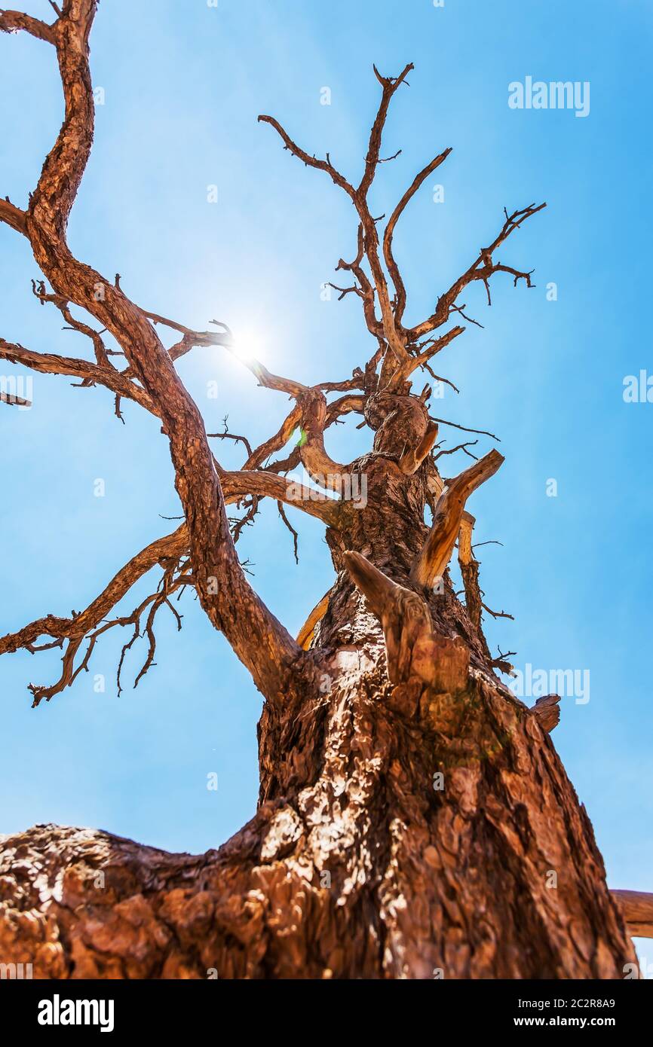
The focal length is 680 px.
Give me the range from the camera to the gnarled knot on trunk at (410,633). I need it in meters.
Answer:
1.367 meters
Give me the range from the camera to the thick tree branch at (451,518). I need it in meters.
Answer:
1.680 meters
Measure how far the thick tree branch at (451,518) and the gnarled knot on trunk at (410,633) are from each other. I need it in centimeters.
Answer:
41.2 centimeters
